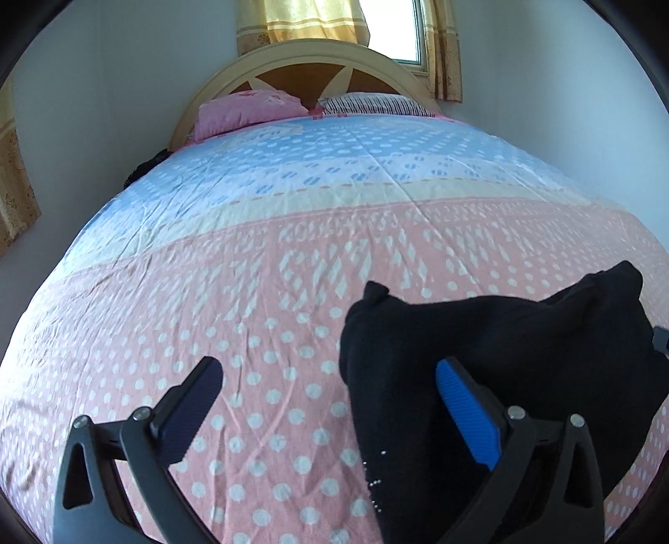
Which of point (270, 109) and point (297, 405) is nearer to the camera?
point (297, 405)

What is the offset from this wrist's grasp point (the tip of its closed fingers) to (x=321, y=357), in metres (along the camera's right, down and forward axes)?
(-0.003, 0.011, 0.032)

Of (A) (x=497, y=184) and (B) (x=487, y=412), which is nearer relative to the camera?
(B) (x=487, y=412)

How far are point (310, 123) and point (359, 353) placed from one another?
1.073 metres

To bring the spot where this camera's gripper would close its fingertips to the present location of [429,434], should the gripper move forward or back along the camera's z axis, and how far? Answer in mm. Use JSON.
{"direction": "back", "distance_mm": 48}

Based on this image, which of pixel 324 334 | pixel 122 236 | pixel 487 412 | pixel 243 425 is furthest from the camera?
pixel 122 236

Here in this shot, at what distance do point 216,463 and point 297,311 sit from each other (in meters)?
0.123

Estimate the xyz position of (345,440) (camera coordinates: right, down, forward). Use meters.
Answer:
(0.010, 0.083, 0.121)

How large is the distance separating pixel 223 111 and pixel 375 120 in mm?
747

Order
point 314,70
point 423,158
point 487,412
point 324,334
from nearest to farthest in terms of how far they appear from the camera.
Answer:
point 487,412 → point 324,334 → point 423,158 → point 314,70

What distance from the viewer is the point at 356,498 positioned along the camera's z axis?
95mm

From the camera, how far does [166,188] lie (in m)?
0.501

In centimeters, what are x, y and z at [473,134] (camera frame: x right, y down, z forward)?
(58.7, -60.2, 76.1)

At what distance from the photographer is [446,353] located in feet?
0.341

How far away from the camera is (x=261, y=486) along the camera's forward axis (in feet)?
0.333

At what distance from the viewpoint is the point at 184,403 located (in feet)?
0.239

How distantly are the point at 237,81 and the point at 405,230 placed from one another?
167.2 centimetres

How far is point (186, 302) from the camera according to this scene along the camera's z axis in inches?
8.27

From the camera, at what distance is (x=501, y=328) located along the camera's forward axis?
10.6cm

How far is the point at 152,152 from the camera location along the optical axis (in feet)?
4.481

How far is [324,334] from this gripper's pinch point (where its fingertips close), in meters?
0.045

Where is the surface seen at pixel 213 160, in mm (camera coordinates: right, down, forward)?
(-334, -372, 636)

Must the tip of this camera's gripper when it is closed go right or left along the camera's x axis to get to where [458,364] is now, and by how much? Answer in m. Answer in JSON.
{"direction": "right", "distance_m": 0.054}

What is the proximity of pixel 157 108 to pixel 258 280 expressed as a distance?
1918 millimetres

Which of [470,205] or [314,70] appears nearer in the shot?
[470,205]

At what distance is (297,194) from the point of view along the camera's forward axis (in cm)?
34.2

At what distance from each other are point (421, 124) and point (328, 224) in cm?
91.3
